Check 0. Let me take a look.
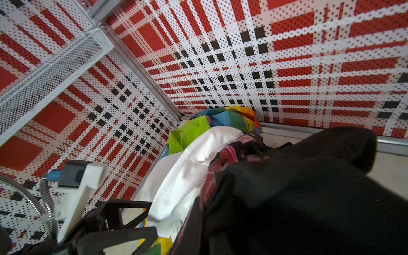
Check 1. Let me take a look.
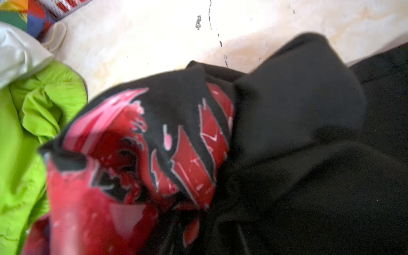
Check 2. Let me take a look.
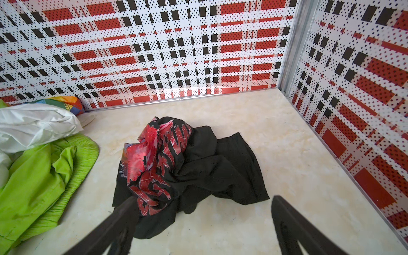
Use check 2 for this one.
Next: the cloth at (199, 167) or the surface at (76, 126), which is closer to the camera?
the cloth at (199, 167)
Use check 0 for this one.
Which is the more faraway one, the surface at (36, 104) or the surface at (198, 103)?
the surface at (198, 103)
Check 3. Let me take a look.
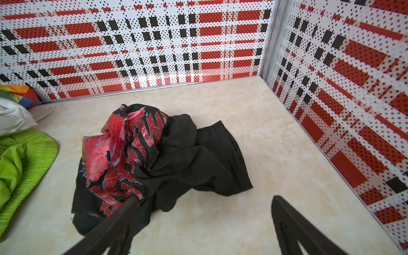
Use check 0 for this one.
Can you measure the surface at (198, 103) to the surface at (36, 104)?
roughly 46.1 centimetres
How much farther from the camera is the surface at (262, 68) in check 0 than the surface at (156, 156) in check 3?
14.5 centimetres
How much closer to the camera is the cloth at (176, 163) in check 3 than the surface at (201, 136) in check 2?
7.1 centimetres
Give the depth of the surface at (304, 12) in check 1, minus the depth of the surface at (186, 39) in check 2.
-30.9 centimetres
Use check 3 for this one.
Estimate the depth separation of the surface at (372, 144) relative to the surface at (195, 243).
roughly 4.6 centimetres
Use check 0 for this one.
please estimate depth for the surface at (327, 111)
roughly 37.4 centimetres
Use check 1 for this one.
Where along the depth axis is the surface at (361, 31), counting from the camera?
roughly 12.3 centimetres
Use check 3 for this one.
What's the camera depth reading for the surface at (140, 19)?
roughly 39.6 centimetres
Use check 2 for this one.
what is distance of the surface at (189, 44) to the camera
roughly 46.5 centimetres
